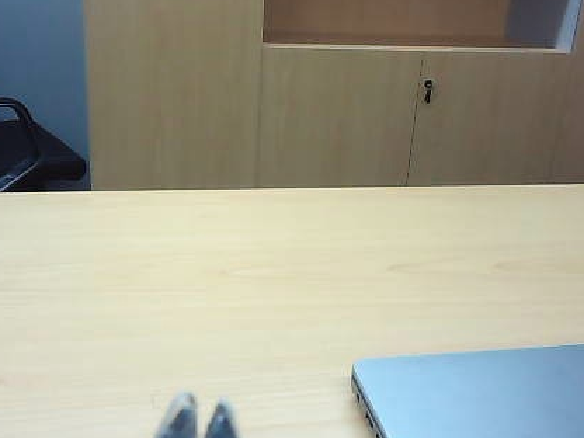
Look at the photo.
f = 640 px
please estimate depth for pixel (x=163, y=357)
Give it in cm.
about 44.0 centimeters
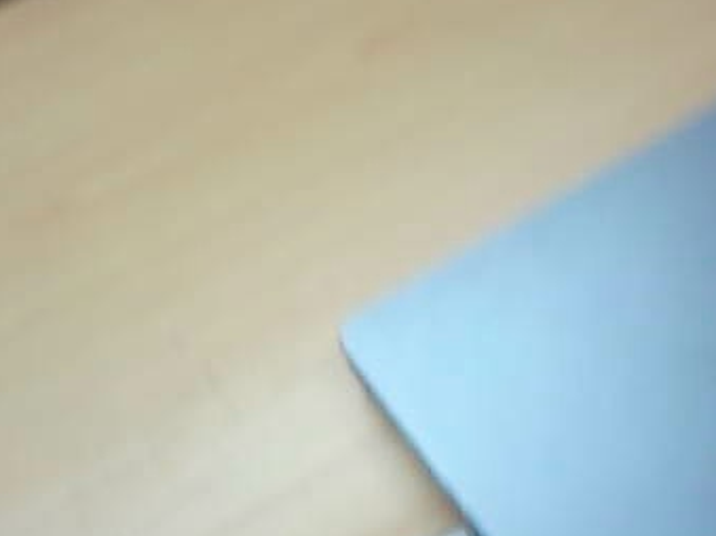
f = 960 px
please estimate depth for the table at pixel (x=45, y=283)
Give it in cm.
about 38.0 centimeters
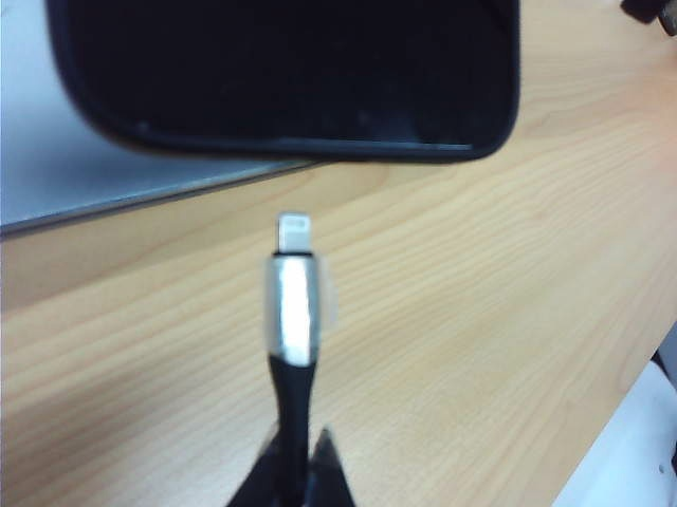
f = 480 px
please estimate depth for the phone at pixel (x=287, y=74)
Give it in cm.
about 6.9 centimeters
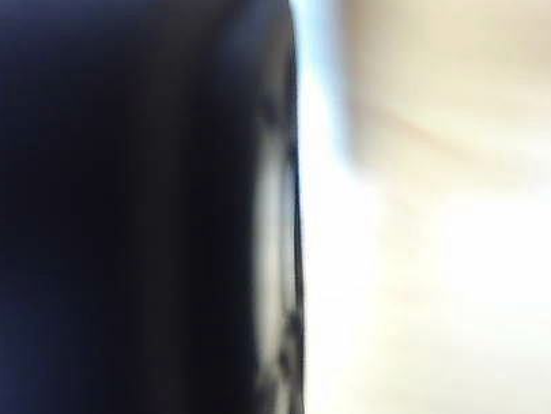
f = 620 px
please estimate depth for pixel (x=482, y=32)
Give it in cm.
about 14.0 centimeters
